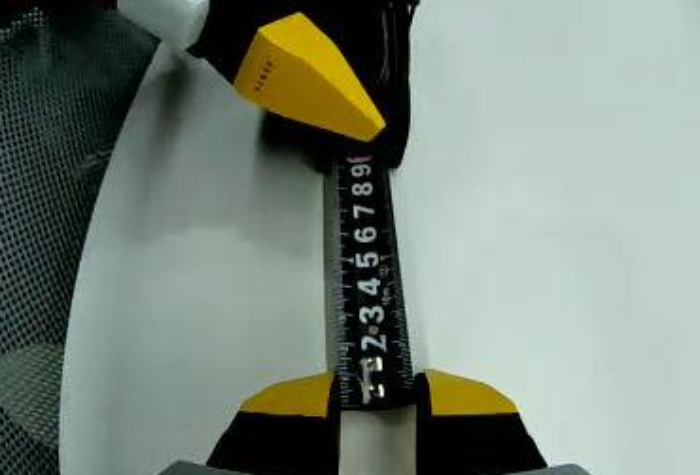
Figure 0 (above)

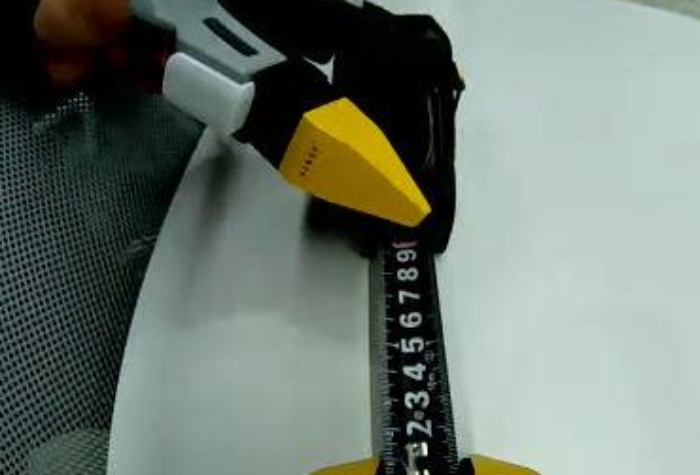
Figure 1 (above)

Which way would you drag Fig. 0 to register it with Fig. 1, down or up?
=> Down.
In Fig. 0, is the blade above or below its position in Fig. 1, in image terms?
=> Above.
